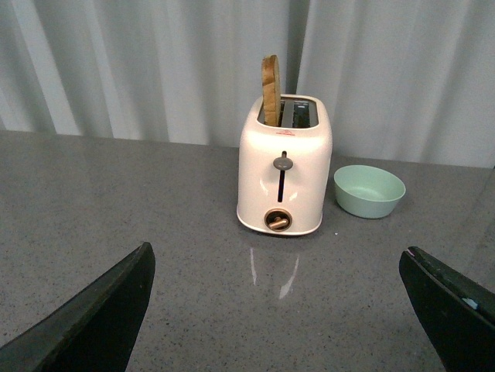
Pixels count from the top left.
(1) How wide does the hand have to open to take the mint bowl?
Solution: 4.6 inches
